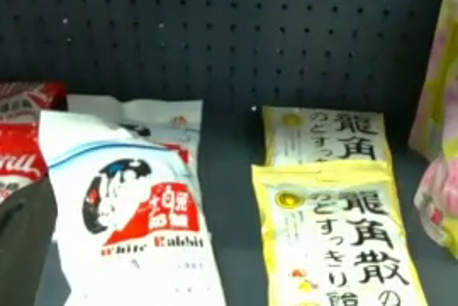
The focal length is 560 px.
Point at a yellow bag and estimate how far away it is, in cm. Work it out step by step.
Position in the image: (345, 288)
Endpoints: (266, 263), (406, 247)
Size in pixels = √((406 − 266)² + (263 − 247)²) = 141 px
Physical size ≈ 12.1 cm
Distance from the camera = focal length × physical size ÷ size in pixels = 560 × 12.1 ÷ 141 = 48.1 cm
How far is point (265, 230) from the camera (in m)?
0.494
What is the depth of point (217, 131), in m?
0.600
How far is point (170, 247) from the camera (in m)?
0.436
